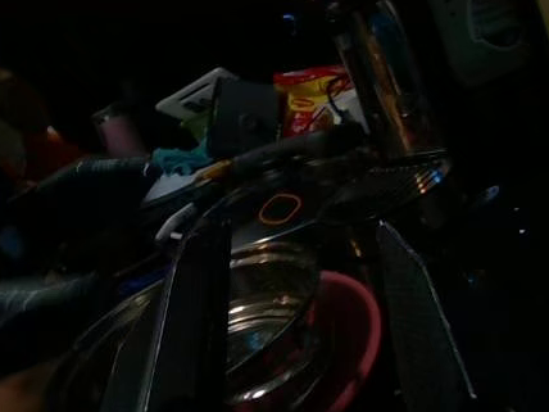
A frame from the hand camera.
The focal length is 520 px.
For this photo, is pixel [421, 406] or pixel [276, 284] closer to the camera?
pixel [421, 406]
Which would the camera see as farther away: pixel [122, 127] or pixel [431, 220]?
pixel [122, 127]
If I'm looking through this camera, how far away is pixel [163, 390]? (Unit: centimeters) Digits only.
6.7
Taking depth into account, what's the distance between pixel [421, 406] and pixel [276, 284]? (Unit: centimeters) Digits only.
23.1
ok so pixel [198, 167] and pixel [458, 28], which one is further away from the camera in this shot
pixel [198, 167]
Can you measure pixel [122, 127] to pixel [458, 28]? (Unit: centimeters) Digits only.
84.0
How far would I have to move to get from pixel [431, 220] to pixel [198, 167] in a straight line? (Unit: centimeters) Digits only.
70.1
